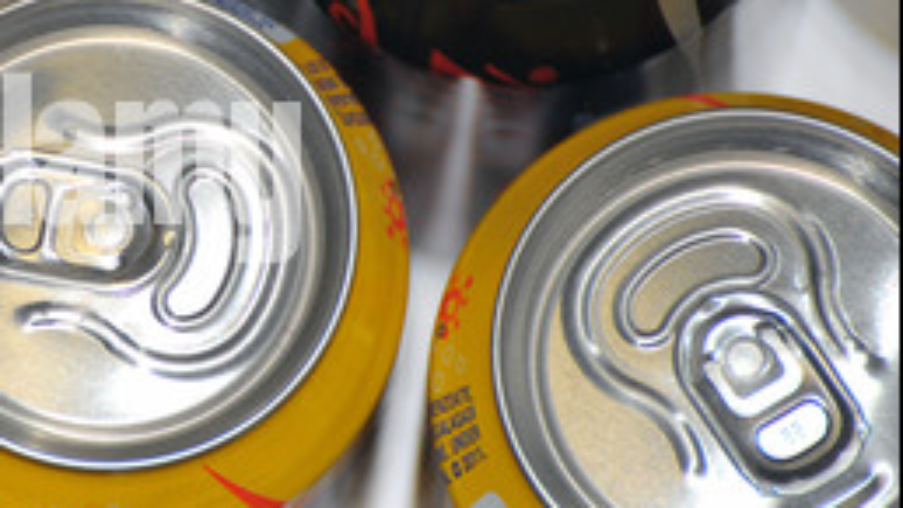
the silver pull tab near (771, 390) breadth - 0.5 inches
